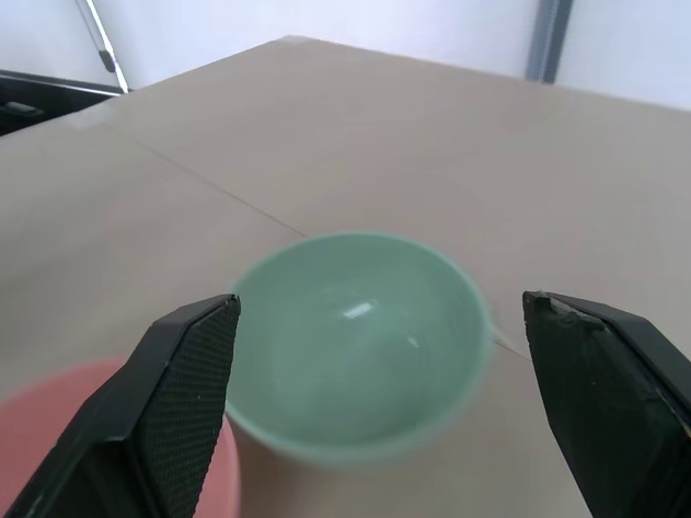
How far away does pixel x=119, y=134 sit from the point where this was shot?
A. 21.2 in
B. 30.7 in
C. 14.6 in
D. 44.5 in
A
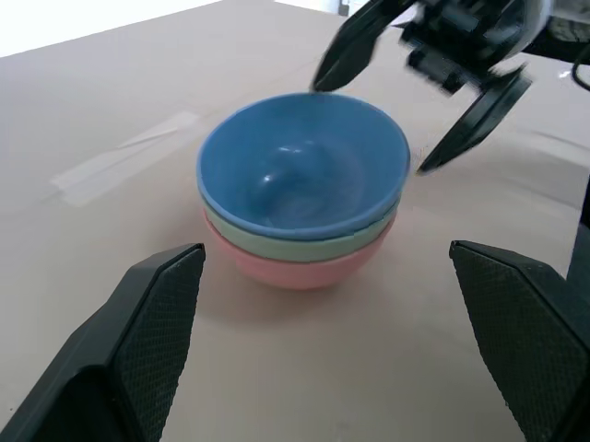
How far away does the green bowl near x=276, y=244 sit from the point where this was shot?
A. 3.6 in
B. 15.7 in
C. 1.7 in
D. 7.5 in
D
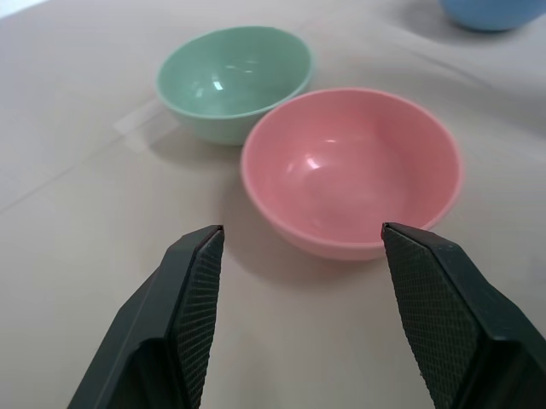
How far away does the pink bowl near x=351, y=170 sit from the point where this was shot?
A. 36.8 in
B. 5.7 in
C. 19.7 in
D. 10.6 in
D
